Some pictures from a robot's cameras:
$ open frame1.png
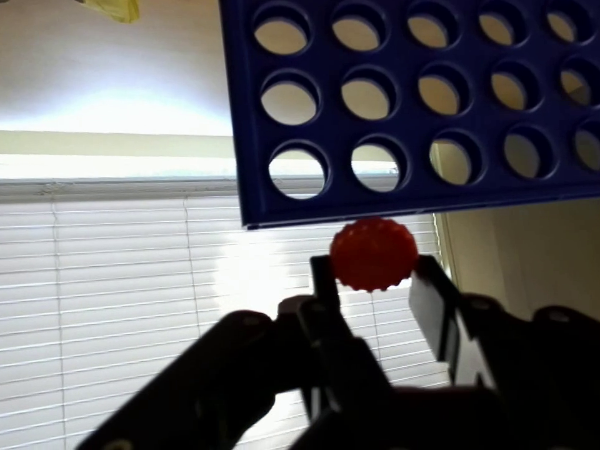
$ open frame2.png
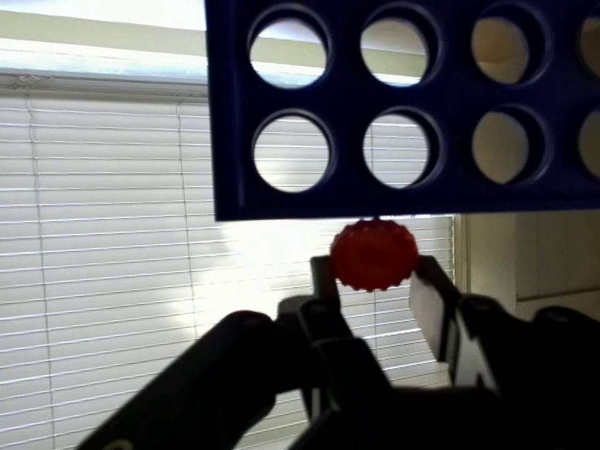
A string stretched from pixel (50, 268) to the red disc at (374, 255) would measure 60.2 cm.
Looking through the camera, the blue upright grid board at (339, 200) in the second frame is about 14.1 cm away.
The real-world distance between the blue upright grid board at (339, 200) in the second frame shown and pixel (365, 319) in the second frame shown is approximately 70.4 cm.
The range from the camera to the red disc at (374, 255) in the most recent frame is 15.6 cm.
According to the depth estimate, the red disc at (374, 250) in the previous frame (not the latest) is 15.6 cm from the camera.
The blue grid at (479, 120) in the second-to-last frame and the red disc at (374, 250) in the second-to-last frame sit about 9.8 cm from each other.
